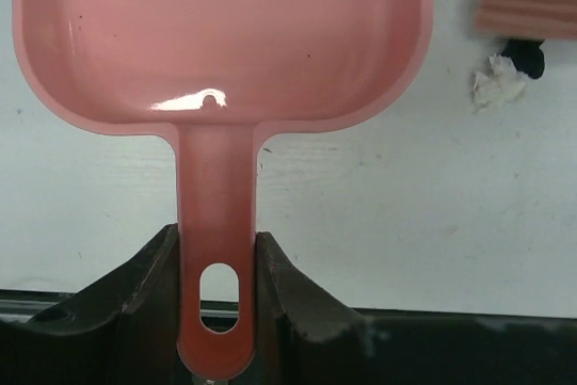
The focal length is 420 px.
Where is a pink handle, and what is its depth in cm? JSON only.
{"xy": [215, 156], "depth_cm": 13.9}
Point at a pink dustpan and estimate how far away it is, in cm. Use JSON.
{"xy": [215, 42], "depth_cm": 15.2}
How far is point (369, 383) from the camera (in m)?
0.03
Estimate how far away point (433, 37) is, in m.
0.24
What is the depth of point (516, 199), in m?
0.27
